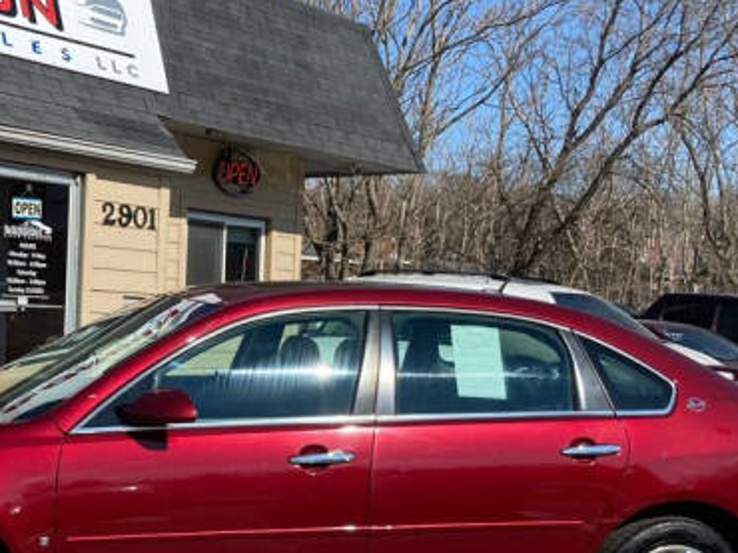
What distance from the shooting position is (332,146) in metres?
13.3

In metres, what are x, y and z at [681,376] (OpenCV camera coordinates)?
(1.24, 0.41, 5.05)

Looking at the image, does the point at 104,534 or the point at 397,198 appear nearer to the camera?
the point at 104,534

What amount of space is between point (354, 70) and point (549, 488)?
10.3 metres

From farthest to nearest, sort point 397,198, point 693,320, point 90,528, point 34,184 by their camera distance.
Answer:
point 397,198 → point 693,320 → point 34,184 → point 90,528

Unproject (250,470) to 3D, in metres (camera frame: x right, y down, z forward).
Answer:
(-0.42, 0.70, 4.28)

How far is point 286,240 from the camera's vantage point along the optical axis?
1430 centimetres

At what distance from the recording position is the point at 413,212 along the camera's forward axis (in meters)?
23.1

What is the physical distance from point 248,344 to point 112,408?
0.59 metres

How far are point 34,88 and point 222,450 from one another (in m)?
6.53

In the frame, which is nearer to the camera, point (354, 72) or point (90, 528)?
point (90, 528)

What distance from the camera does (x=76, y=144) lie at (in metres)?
9.83

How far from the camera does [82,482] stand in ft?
13.3

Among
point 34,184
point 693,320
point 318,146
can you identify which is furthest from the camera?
point 693,320

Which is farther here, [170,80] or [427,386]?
[170,80]

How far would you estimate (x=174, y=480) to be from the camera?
13.7 feet

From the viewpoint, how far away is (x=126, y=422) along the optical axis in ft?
13.7

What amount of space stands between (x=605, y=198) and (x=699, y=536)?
922 inches

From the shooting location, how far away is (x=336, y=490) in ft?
14.4

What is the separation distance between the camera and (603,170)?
2315 cm

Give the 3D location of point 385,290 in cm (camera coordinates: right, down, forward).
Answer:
(6, 6, 486)

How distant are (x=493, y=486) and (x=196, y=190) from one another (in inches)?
348

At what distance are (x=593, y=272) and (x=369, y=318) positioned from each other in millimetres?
24585
